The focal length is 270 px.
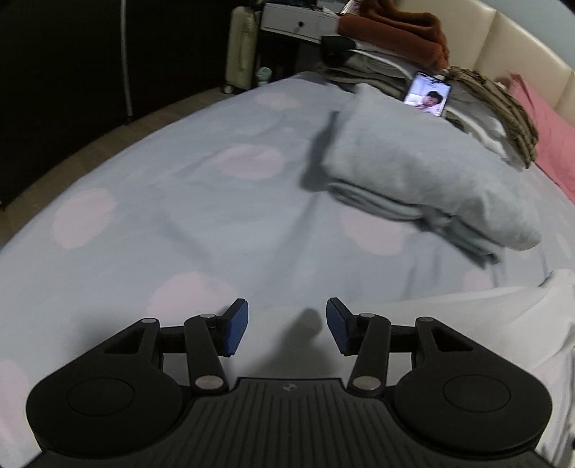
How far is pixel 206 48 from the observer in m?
1.154

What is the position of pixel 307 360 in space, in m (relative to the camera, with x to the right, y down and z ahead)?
(0.013, 0.075, 0.149)

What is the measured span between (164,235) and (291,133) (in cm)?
20.4

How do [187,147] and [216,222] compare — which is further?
[187,147]

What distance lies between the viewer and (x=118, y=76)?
88.2 centimetres

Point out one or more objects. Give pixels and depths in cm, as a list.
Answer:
- dotted sheet (179, 215): 19.6 cm

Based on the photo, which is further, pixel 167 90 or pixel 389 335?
pixel 167 90

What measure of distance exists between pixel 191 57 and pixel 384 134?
141.9 centimetres

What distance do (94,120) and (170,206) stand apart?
1235mm

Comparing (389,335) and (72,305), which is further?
(72,305)

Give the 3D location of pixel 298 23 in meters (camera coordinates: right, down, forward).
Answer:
(0.043, -0.848, 0.802)

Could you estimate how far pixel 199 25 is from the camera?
3.291 feet

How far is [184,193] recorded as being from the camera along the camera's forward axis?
211 millimetres

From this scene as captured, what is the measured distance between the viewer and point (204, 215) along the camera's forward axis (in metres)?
0.201

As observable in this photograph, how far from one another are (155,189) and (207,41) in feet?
4.652

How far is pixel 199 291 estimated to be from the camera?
0.538 ft

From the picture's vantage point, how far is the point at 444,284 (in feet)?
0.668

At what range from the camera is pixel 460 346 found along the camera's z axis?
6.9 centimetres
